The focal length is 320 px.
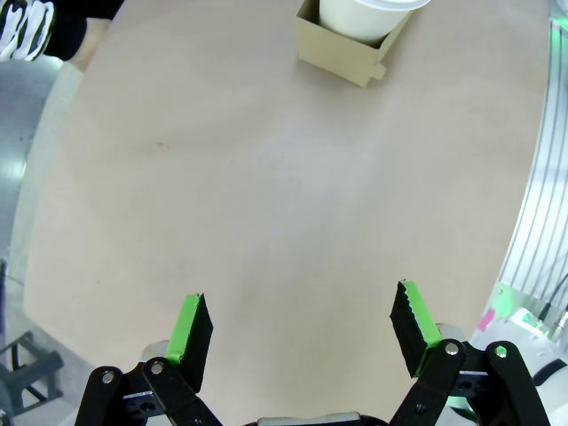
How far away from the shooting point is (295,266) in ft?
1.131

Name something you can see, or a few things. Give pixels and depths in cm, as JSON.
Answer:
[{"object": "carrier", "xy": [346, 49], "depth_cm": 26.4}]

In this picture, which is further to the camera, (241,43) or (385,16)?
(241,43)

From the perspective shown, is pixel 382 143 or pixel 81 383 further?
pixel 81 383

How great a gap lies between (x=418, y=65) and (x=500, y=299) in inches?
15.67

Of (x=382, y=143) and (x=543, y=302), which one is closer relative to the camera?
(x=382, y=143)

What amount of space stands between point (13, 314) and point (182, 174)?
2047 millimetres

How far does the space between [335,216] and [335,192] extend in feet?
0.087

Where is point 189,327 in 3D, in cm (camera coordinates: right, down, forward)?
(-3.7, 4.3, 11.8)

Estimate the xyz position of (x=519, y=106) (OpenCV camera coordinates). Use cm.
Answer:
(30.3, -14.4, 31.7)

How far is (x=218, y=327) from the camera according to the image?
13.91 inches

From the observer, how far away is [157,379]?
8.7cm

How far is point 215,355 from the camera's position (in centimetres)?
35.5

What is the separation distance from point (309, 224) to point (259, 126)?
0.397 feet

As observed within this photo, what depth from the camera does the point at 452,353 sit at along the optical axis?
8.6 centimetres

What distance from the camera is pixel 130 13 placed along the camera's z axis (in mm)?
356

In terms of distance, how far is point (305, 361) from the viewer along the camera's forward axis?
34.6 centimetres

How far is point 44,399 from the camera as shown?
1383 mm
